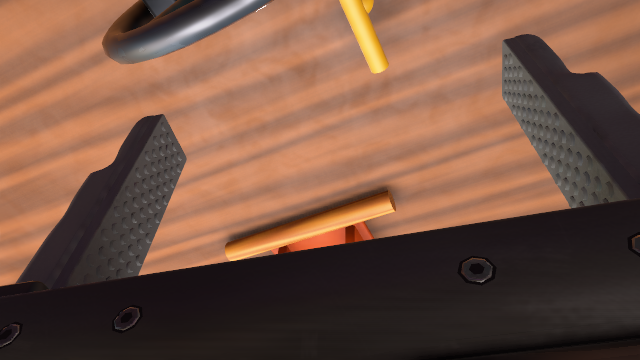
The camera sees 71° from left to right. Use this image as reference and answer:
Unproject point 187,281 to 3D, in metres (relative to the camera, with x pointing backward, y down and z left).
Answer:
(-0.070, 0.016, 0.021)

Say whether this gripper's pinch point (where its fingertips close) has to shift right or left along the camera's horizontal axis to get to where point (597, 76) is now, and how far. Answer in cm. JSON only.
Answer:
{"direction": "right", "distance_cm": 6.3}

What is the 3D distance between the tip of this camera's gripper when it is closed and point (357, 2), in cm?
22.2

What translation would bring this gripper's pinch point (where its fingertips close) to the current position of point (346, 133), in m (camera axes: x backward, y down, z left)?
(-0.322, -0.024, -0.025)

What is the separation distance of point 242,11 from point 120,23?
0.120 metres

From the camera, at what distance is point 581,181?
96 millimetres

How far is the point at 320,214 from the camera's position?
1.746ft

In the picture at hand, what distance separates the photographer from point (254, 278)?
67 mm

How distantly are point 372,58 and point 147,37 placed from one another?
0.676ft

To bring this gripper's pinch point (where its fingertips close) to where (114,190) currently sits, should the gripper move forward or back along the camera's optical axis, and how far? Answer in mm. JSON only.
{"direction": "back", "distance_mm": 29}

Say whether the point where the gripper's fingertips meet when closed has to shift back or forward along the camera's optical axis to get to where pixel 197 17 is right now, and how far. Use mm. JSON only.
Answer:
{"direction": "forward", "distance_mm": 42}

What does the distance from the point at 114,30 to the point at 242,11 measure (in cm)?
10.6

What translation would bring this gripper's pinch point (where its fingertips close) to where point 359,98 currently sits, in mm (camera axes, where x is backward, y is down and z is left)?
(-295, -55, -36)

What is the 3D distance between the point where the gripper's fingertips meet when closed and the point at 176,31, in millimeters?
90

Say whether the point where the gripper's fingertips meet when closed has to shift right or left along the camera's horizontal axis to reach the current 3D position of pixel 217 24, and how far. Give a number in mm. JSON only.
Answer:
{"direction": "left", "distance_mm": 47}

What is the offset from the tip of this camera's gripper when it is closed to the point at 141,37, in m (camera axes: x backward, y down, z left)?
(-0.056, -0.040, 0.085)

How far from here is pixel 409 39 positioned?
0.406 metres

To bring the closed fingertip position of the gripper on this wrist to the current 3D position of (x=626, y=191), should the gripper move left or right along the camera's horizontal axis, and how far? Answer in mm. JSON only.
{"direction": "right", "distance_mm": 51}

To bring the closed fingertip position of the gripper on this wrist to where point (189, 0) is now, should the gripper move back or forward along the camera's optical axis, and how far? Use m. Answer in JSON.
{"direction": "forward", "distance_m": 0.083}

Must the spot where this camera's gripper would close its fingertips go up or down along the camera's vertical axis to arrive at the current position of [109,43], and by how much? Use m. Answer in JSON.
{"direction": "up", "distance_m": 0.045}
